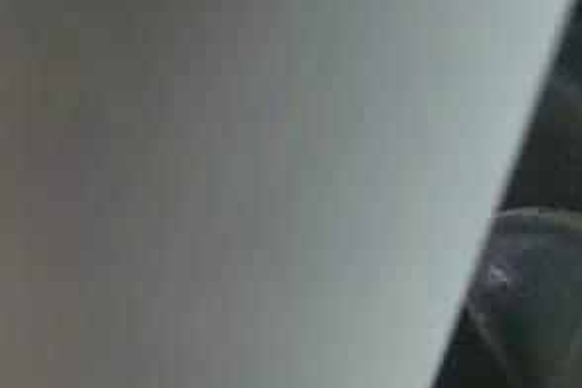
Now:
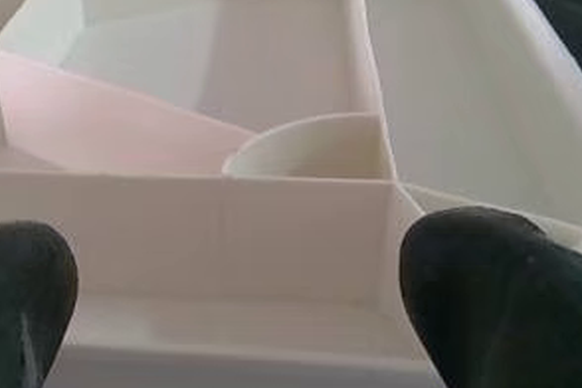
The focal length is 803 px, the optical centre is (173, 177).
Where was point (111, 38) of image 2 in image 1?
hidden
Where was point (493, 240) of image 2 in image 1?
on the gripper
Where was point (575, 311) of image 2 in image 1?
on the gripper
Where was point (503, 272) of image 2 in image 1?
on the gripper
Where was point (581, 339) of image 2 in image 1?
on the gripper
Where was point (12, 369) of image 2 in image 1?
on the gripper
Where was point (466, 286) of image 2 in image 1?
on the gripper
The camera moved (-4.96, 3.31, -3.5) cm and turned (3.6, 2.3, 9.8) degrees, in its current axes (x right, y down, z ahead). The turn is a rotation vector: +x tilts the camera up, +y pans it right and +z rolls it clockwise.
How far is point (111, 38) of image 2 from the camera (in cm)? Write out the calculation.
Same point in image 1: hidden, so can't triangulate
Depth by eye ≈ 29.5 cm
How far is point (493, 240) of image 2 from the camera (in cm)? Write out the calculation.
Same point in image 1: it moves with the camera, so can't triangulate
Depth by eye ≈ 8.6 cm
